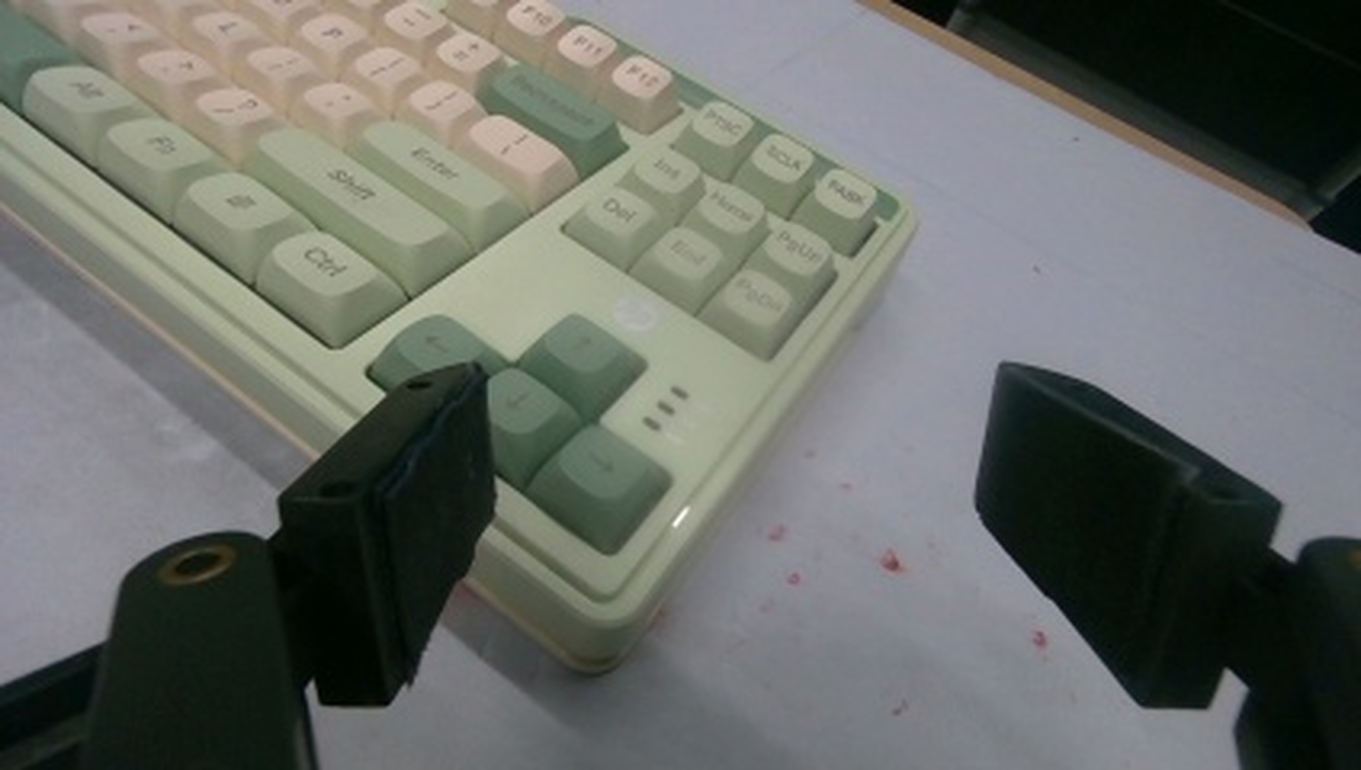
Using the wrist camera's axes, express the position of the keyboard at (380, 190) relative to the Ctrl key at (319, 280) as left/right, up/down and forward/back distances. 4 mm right, 22 mm up, 18 mm forward.
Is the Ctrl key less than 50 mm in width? Yes.
